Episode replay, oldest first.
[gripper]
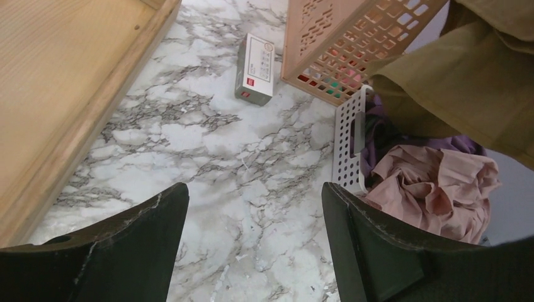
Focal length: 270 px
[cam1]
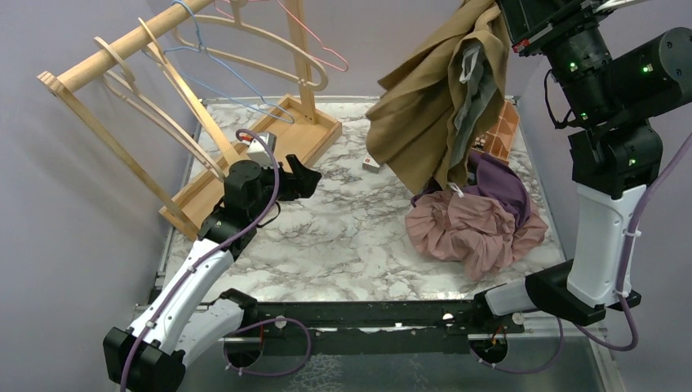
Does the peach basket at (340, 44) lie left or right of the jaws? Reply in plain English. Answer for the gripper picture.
Horizontally, the peach basket at (340, 44) is offset from the gripper to the right.

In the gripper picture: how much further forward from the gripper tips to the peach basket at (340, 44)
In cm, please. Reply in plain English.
Measured along the approach axis, the fingertips are short of the peach basket at (340, 44) by 32.6cm.

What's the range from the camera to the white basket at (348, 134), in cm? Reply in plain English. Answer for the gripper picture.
From where the picture was taken, the white basket at (348, 134) is about 49.0cm away.

